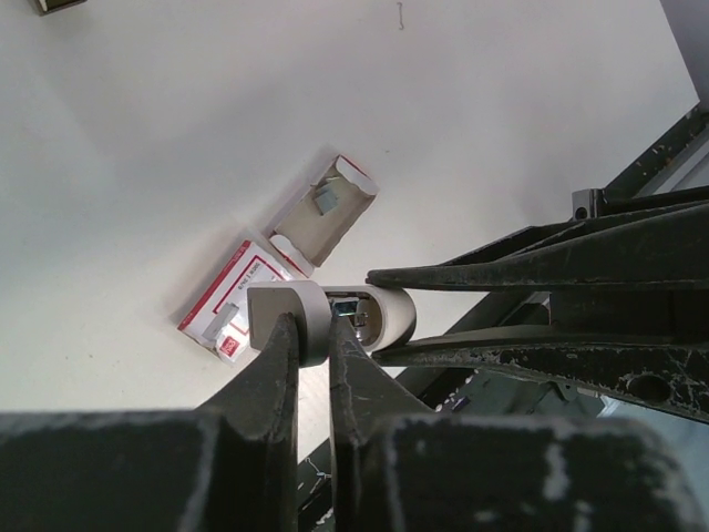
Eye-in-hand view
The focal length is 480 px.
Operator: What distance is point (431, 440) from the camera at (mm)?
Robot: ~33 millimetres
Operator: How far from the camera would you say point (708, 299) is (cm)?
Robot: ~13.9 centimetres
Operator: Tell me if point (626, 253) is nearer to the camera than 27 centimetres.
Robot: yes
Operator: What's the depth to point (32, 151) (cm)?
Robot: ~24.7 centimetres
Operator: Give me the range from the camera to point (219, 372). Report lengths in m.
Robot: ~0.289 metres
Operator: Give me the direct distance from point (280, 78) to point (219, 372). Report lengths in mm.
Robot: ~195 millimetres
